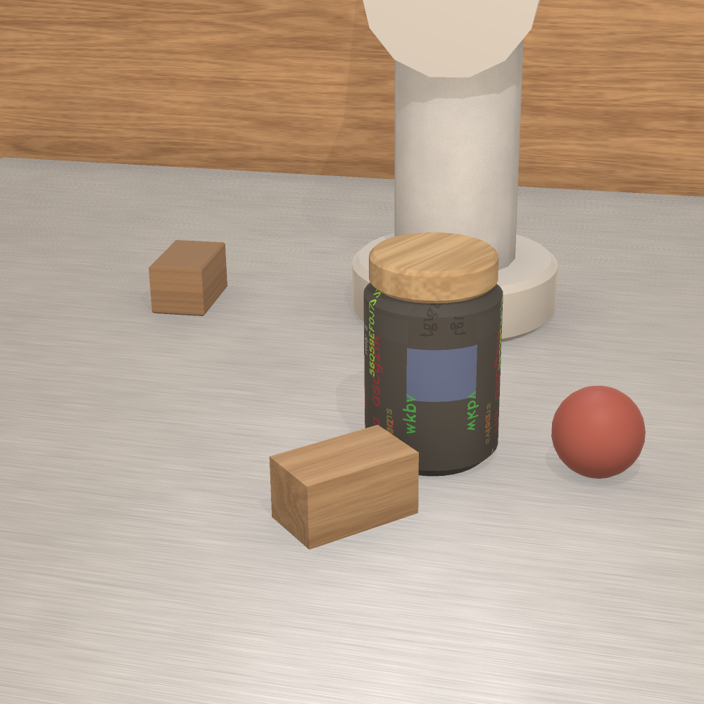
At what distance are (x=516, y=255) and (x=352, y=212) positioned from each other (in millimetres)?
230

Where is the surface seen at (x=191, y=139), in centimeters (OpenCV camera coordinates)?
(-13.6, -18.0, 111.9)

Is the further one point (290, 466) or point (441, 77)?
point (441, 77)

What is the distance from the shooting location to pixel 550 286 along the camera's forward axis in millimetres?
776

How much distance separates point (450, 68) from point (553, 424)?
0.213 metres

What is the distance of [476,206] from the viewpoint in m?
0.753

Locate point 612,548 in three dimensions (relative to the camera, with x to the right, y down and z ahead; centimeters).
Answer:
(11.0, 8.3, 55.7)

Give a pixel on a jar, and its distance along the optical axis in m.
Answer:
(434, 347), 0.586 m

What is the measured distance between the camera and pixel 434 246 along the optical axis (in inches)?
23.91

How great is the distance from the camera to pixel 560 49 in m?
1.014

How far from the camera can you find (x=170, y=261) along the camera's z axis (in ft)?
2.656

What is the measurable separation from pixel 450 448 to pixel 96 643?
18.9 centimetres

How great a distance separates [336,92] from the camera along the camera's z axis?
107.2cm

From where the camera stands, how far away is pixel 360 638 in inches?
19.72

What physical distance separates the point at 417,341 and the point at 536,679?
0.168 metres

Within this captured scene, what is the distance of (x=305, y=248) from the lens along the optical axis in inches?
36.52

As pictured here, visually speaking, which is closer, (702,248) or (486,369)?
(486,369)

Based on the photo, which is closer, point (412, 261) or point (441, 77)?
point (412, 261)
